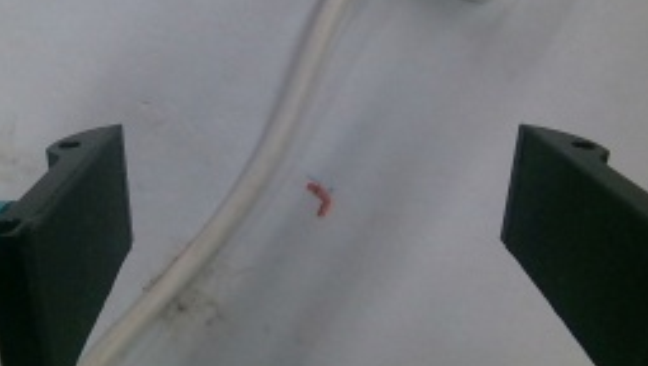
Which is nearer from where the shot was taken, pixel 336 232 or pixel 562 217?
pixel 562 217

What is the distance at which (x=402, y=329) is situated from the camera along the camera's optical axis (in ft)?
0.58

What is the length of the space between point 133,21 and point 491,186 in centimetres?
13.0

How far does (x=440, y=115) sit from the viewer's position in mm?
183

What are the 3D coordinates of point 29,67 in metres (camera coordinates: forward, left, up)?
(0.174, 0.099, 0.039)

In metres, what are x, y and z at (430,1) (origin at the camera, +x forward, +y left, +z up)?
(0.185, -0.035, 0.061)

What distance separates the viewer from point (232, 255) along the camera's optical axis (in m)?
0.17

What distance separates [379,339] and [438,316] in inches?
0.77

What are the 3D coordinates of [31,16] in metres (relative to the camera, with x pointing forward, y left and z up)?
(0.175, 0.099, 0.056)

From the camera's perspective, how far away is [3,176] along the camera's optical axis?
17.1 centimetres

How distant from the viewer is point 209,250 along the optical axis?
0.17 m

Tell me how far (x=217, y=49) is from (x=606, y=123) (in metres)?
0.13

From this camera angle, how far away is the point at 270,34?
0.18 meters

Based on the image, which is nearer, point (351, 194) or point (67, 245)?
point (67, 245)

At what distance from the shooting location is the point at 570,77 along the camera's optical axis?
0.615ft

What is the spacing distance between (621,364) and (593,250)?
0.02 meters

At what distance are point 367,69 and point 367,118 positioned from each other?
1.6 cm

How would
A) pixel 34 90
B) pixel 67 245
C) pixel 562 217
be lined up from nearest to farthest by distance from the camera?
pixel 67 245 < pixel 562 217 < pixel 34 90

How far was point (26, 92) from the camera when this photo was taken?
0.17 meters

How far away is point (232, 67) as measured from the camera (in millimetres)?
179

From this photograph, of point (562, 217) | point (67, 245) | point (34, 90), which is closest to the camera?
point (67, 245)

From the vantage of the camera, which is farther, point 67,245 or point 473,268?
point 473,268

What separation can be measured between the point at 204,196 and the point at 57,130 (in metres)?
0.05
